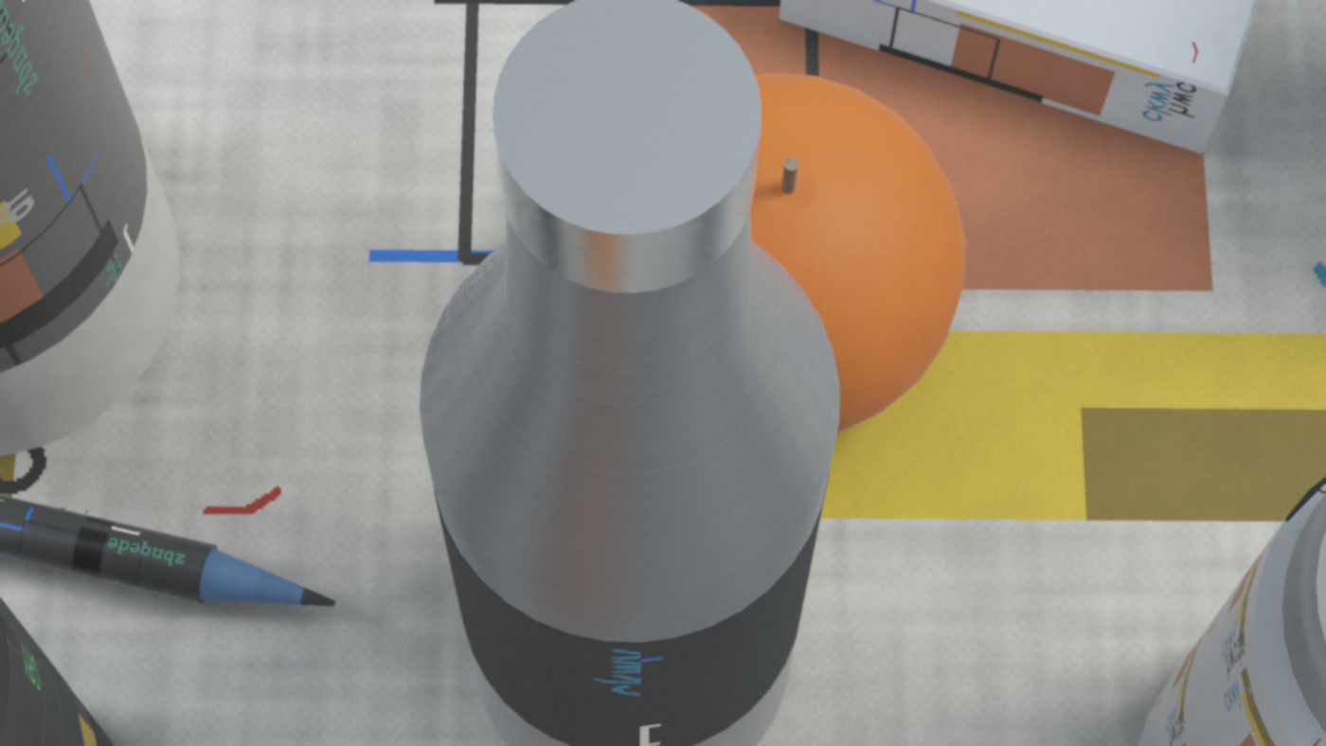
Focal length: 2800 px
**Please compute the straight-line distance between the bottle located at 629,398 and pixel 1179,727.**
0.159 m.

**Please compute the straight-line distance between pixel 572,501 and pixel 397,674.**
0.162 m.

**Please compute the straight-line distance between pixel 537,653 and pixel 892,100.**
0.183 m.

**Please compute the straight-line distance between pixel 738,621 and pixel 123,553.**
0.154 m.

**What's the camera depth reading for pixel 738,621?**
0.417 m.

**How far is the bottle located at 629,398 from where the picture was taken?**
0.354 m.

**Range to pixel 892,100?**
0.569 m.

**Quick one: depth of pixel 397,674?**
0.527 m.

